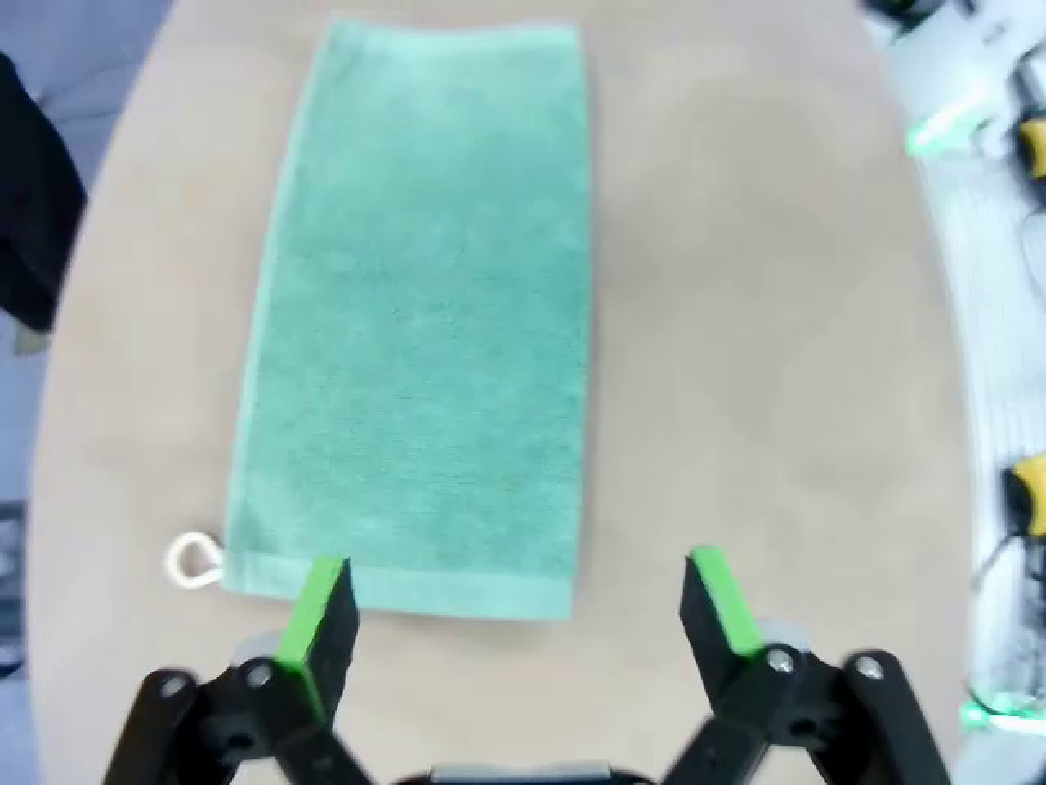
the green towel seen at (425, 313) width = 0.176 meters
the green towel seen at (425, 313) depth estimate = 0.296 meters
